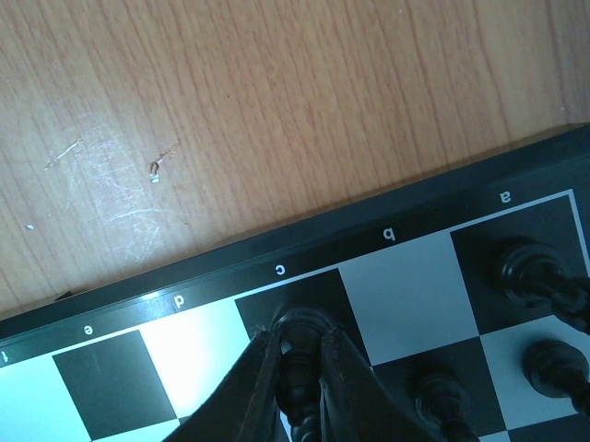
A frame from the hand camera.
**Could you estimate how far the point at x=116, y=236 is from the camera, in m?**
Maybe 0.12 m.

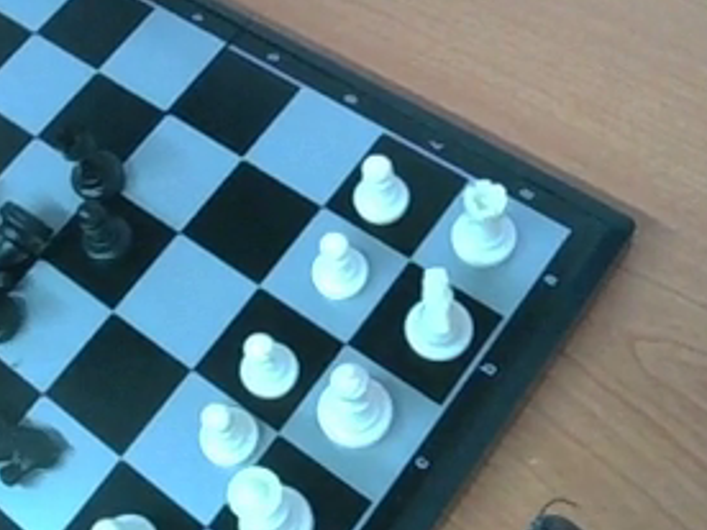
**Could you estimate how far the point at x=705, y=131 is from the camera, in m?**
Maybe 0.32 m.

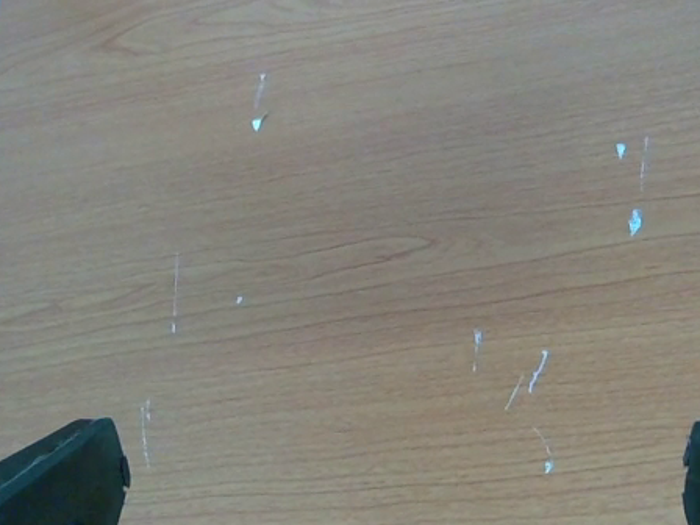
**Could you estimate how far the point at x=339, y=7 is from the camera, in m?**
Maybe 0.38 m.

